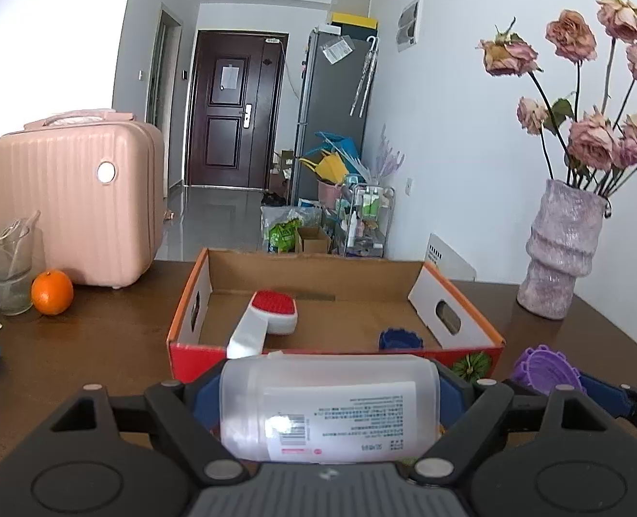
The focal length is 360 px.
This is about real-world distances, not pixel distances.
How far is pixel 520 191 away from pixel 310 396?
3.609 feet

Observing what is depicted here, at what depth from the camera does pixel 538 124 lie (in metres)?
0.507

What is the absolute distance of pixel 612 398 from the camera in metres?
0.147

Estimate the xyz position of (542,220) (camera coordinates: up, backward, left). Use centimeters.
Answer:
(7.1, -54.0, -38.9)

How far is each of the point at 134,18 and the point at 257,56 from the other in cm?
216.2

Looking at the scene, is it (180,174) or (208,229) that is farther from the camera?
(180,174)

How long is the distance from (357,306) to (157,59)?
3.644 m

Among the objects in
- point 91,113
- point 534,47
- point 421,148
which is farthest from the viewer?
point 421,148

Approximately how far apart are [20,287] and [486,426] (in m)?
0.538

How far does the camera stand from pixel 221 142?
4.381 m

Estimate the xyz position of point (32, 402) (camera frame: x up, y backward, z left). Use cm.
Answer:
(-13.5, -24.7, 28.2)

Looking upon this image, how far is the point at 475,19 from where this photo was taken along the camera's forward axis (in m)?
1.159

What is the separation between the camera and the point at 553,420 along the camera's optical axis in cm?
6.9

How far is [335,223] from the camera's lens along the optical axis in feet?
7.846

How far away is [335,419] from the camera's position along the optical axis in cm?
10.6

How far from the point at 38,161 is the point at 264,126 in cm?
431.3

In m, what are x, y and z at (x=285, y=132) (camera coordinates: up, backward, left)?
(1.612, -4.430, 0.423)

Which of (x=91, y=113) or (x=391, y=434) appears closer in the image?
(x=391, y=434)

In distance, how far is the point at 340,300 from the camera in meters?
0.532

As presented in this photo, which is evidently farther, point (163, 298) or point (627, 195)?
point (627, 195)

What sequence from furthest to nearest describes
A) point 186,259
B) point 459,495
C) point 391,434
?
point 186,259 > point 391,434 > point 459,495

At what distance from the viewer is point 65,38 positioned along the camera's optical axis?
183.5 centimetres

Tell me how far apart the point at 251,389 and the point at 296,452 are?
2.5 centimetres
